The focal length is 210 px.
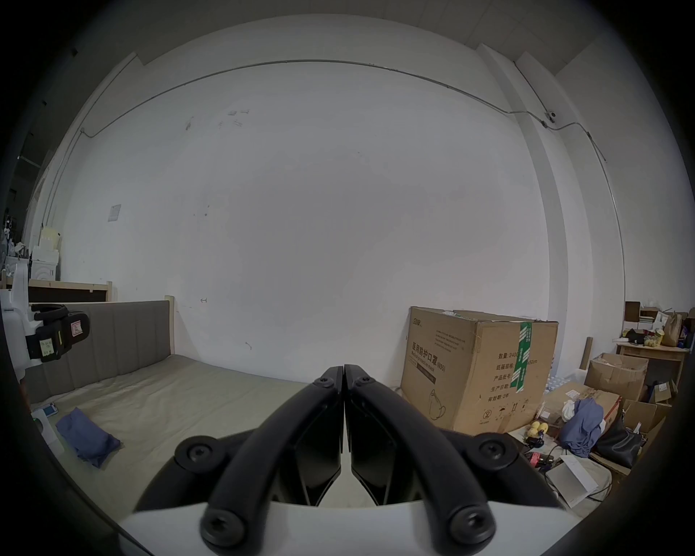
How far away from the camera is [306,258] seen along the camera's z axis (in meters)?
1.14

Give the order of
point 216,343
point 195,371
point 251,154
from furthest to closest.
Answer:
point 251,154 → point 216,343 → point 195,371

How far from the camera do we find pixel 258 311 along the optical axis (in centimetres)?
110.1

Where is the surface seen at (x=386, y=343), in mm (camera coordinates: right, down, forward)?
(225, 376, 1147)

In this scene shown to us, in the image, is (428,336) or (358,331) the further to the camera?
(358,331)

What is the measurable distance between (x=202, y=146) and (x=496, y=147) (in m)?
2.45

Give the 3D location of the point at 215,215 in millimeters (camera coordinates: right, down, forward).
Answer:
(-843, -404, 1104)

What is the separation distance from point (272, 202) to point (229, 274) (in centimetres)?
50.3

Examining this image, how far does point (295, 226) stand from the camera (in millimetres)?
1139

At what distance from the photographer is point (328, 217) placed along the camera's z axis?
115.6 centimetres

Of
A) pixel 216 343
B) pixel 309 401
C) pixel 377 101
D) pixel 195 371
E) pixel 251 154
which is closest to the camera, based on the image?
pixel 309 401

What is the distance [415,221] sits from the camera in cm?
119.1

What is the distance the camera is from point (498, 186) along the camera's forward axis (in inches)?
49.28

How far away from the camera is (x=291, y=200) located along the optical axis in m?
1.15

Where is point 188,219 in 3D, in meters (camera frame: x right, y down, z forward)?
(-1.076, -0.398, 1.086)

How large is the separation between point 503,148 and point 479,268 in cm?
125.1

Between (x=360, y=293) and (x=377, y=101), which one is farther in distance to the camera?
(x=377, y=101)

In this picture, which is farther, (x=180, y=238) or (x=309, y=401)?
(x=180, y=238)

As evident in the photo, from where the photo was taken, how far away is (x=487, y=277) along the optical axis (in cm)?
121.2

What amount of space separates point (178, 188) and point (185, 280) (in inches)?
27.92

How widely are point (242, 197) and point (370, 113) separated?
111.0cm

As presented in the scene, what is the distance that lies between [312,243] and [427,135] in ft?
3.90

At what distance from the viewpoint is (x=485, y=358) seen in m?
0.55
